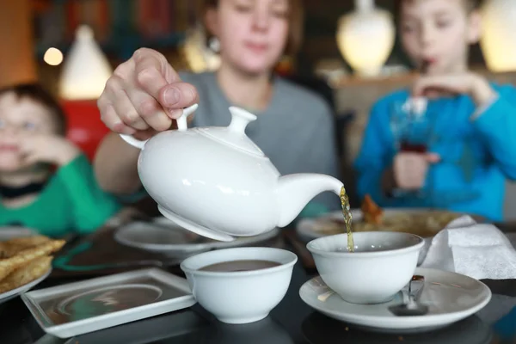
Estimate how far from the lens the white teapot is. (in millimeters) Answer in a sentence. -> From where the picture was taken, the white teapot is about 649 mm away.
Nearer to camera: the white bowl of tea at (366, 264), or the point at (142, 106)? Answer in a sentence. -> Comparing the white bowl of tea at (366, 264) with the point at (142, 106), the nearer to the camera is the white bowl of tea at (366, 264).
Estimate the camera's range to the white plate at (435, 295). (in millimeters) Answer in a sentence. -> Looking through the camera, the white plate at (435, 295) is about 684 mm away.
Quick check: how far is the teapot lid at (235, 132) from the white bowl of tea at (366, 264), in millimeters? Answer in a sentence. -> The straight-line distance between the teapot lid at (235, 132) and the white bowl of tea at (366, 264) is 172 mm.
Distance from the white plate at (435, 295) to the white teapot at (222, 180), in millimeters? Answer in a sentence. -> Measured point to point, the white teapot at (222, 180) and the white plate at (435, 295) are 227 mm apart.
How far does the camera sit from the teapot lid, in millimeters? Answer in a sentence. -> Measured from the camera, the teapot lid is 689 mm away.
Camera distance of the point at (254, 179), in millimeters? Answer in a sentence. -> In this image, the depth of the point at (254, 179) is roughly 657 mm.
